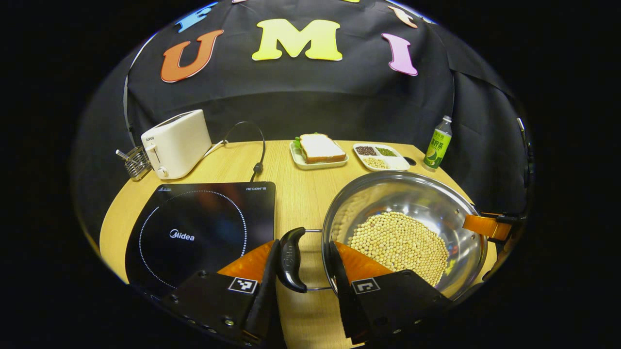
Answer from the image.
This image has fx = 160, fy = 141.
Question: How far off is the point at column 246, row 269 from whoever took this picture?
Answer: 8.6 centimeters.

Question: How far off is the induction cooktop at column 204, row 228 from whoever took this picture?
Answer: 15.9 centimeters.

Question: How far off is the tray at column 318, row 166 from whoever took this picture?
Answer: 35.9 centimeters.

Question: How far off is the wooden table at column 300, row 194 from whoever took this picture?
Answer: 29.1 centimeters.

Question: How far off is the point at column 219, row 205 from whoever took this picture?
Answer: 19.7 centimeters.

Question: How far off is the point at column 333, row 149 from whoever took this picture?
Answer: 38.2 centimeters.

